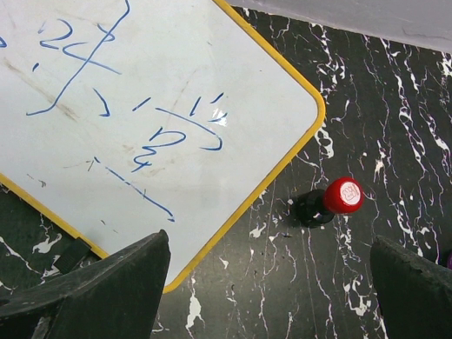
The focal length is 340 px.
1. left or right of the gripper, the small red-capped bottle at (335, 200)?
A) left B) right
B
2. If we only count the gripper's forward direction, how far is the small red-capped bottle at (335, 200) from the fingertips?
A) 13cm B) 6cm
A
